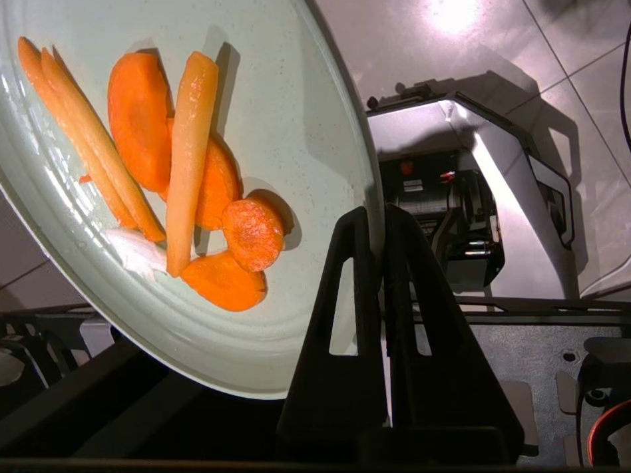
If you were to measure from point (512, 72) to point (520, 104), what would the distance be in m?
0.076

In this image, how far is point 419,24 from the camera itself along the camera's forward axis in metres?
0.986

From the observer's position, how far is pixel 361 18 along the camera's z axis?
104.0 cm

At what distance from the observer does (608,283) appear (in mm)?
1098

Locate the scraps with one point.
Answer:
(180, 182)

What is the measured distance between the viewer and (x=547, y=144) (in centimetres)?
99.6

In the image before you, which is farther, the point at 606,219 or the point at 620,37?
the point at 606,219

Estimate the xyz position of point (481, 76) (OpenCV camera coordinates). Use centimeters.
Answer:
(39.1, -37.6, 98.2)

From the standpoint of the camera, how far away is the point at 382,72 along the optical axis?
1.074 metres

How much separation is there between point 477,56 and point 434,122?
0.289 m

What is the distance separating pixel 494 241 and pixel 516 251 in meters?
0.052

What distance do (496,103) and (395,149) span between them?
32.0cm

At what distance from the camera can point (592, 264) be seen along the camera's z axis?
1096 millimetres

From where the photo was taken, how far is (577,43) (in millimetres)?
868

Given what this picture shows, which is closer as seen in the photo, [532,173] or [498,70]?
[532,173]

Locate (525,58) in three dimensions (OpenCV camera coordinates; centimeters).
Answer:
(46.9, -39.8, 92.3)

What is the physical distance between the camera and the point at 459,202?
0.849 m

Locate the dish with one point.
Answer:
(287,116)
